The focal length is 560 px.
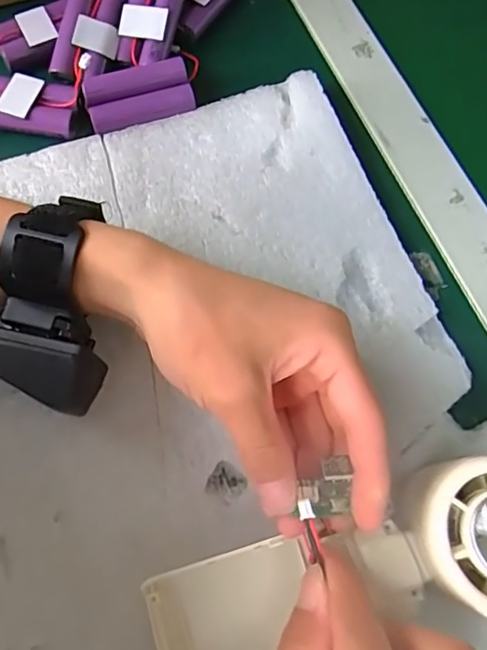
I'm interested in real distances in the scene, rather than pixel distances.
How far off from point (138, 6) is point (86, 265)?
0.205m

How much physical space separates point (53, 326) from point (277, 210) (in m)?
0.144

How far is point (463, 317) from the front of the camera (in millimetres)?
322

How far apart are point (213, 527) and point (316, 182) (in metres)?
0.191

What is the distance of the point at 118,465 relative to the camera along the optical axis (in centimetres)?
27.2

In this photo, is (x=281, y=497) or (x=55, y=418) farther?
(x=55, y=418)

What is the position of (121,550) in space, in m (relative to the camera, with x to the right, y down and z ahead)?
(-0.056, 0.100, 0.263)

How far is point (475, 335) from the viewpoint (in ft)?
1.047

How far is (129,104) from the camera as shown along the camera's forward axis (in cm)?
32.5

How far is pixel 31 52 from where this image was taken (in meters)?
0.333

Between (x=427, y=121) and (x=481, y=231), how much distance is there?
0.083 metres

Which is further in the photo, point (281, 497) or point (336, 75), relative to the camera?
point (336, 75)

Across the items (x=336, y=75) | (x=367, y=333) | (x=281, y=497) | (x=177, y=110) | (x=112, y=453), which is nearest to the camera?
(x=281, y=497)

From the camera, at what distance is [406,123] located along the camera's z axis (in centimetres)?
35.7

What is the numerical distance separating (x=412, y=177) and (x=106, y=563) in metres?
0.271

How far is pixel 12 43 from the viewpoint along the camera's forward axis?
1.086 feet

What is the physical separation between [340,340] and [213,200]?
132 mm

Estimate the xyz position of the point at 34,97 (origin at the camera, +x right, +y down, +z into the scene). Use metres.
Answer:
(-0.130, -0.141, 0.319)

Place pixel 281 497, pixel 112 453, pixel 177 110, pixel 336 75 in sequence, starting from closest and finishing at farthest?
pixel 281 497 → pixel 112 453 → pixel 177 110 → pixel 336 75

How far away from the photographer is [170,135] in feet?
1.070

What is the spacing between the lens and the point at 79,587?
25.6cm

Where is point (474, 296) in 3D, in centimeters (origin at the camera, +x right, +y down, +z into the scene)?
(12.8, -1.8, 32.8)

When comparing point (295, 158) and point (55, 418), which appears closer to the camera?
point (55, 418)
